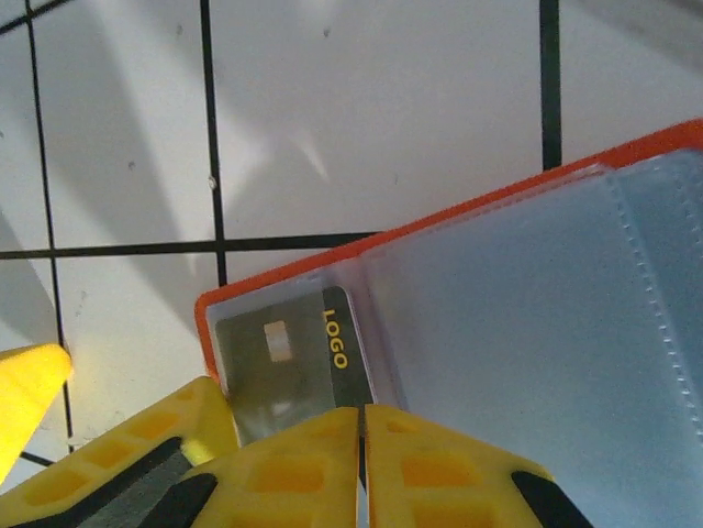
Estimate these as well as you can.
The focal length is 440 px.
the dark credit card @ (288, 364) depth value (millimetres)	124
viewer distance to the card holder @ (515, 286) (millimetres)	95
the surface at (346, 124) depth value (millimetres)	118
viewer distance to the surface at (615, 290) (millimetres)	86
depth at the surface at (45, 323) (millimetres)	197
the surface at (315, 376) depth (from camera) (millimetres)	120
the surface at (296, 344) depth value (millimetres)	122
